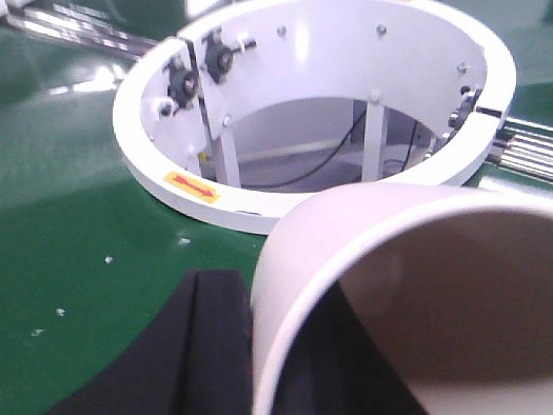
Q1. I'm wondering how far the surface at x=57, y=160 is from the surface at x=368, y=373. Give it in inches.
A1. approx. 29.6 in

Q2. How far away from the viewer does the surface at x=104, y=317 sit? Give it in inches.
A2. approx. 21.8 in

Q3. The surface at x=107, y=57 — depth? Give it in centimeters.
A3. approx. 96.8 cm

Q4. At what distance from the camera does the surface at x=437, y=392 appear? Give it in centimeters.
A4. approx. 14.3 cm

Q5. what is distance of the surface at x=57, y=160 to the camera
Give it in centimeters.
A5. approx. 75.1 cm

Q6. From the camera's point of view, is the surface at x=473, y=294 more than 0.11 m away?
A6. yes

